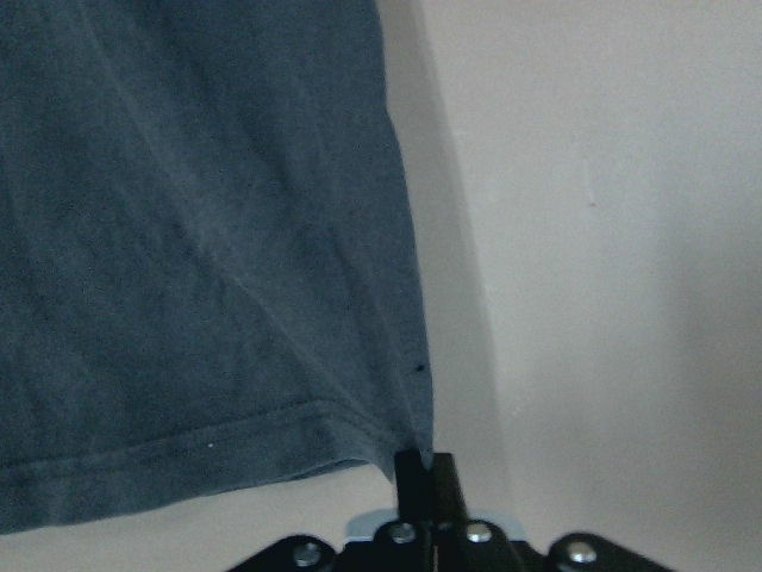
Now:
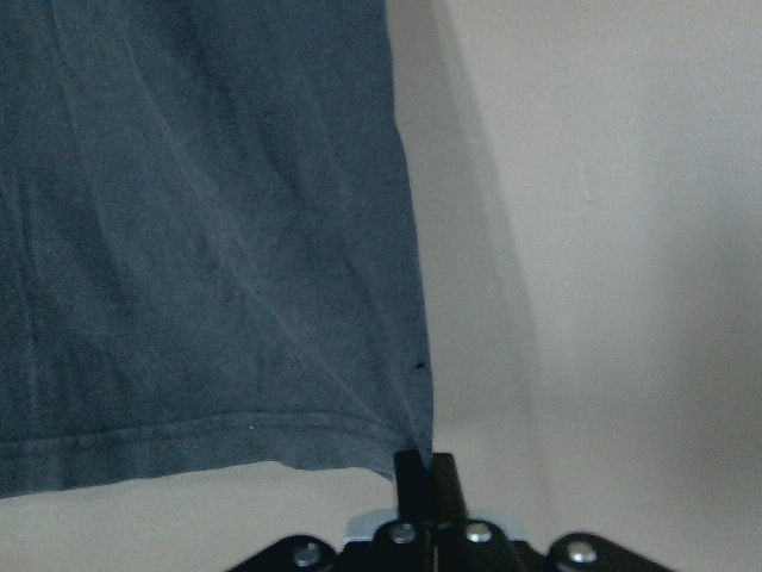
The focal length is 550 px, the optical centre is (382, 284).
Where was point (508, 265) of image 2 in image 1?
[499, 277]
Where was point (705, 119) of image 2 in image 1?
[722, 113]
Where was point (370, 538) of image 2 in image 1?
on the gripper
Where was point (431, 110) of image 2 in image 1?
[411, 96]
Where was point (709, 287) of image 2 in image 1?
[727, 304]
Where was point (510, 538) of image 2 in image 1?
on the gripper
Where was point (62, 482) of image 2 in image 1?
out of view
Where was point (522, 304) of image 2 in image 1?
[514, 322]
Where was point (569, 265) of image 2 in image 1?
[569, 277]
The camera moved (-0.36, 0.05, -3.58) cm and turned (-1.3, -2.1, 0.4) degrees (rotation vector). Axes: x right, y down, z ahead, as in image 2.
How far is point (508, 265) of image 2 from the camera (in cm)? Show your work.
Same point in image 1: (499, 277)
Lens distortion: small
Corrected for the turn = (499, 277) rotated by (1.3, 2.1, -0.4) degrees = (520, 264)
Shift in x = 520 − 508 = 12 px
Pixels from centre = 520 − 382 = 138 px
Depth = (focal length × move right − pixels from centre × move ahead) ÷ shift = (550 × (-0.36) − 138 × (-3.58)) ÷ 12 = (-198 − (-494.04)) ÷ 12 = 296.04 ÷ 12 = 24.7 cm
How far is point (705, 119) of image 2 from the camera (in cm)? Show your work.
Same point in image 1: (722, 113)
Lens distortion: small
Corrected for the turn = (722, 113) rotated by (1.3, 2.1, -0.4) degrees = (752, 92)
Shift in x = 752 − 705 = 47 px
Pixels from centre = 752 − 382 = 370 px
Depth = (focal length × move right − pixels from centre × move ahead) ÷ shift = (550 × (-0.36) − 370 × (-3.58)) ÷ 47 = (-198 − (-1324.6)) ÷ 47 = 1126.6 ÷ 47 = 24.0 cm
